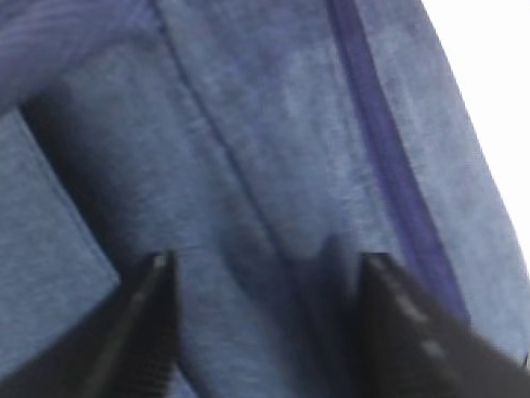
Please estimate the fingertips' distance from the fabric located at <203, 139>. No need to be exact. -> 4cm
